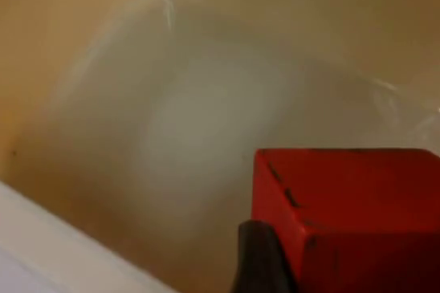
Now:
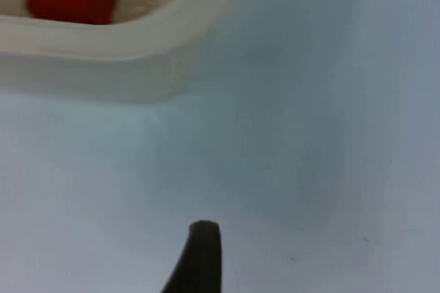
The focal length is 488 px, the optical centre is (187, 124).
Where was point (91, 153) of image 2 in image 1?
out of view
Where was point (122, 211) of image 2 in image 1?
out of view
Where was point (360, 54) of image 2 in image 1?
out of view
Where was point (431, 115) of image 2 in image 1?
out of view
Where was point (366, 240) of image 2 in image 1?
out of view
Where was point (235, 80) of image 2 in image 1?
out of view
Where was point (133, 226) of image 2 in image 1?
out of view
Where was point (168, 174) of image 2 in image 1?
out of view
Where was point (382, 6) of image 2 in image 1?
out of view
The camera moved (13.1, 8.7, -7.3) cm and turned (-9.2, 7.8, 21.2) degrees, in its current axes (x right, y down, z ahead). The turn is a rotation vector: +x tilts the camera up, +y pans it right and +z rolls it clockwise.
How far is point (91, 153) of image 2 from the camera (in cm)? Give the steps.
Same point in image 1: out of view, so can't triangulate
Estimated depth ≈ 39.0 cm
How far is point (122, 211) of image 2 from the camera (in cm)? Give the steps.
Same point in image 1: out of view, so can't triangulate
Estimated depth ≈ 37.7 cm
